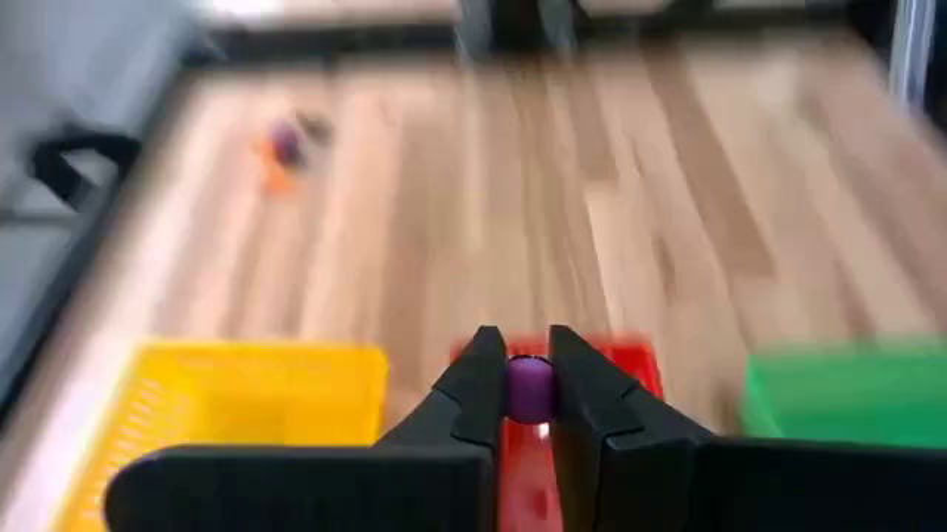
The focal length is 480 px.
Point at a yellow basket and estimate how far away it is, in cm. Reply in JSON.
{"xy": [222, 407], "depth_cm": 31.2}
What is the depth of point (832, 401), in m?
0.297
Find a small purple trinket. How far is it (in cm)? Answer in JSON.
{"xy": [528, 386], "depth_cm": 8.7}
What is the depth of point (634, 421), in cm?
6.5
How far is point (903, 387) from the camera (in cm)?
29.2
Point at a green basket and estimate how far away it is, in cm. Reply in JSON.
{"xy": [851, 407], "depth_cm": 29.5}
